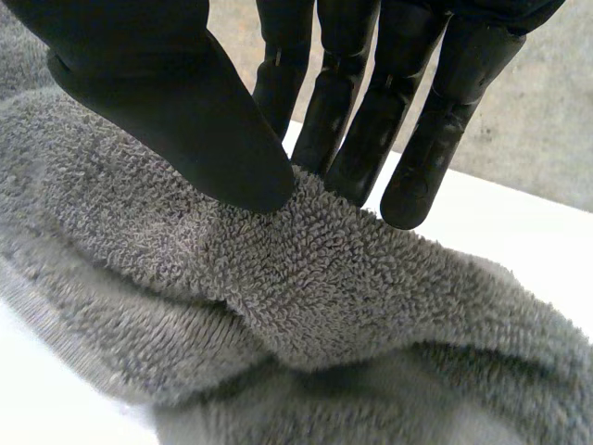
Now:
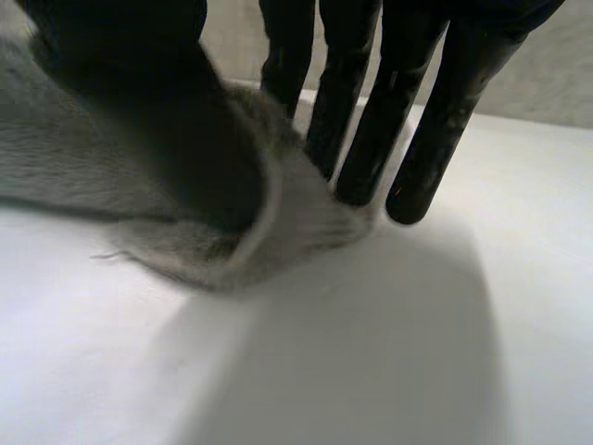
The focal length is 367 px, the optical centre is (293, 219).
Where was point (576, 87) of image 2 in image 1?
out of view
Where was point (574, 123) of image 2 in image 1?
out of view
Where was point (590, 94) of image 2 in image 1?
out of view
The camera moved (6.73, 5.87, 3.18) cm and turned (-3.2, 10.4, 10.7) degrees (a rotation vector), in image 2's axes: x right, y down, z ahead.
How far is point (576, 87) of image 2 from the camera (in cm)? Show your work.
In image 1: out of view, so can't triangulate
Estimated depth: about 52.9 cm
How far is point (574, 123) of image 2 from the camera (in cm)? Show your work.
In image 1: out of view, so can't triangulate
Estimated depth: about 54.8 cm
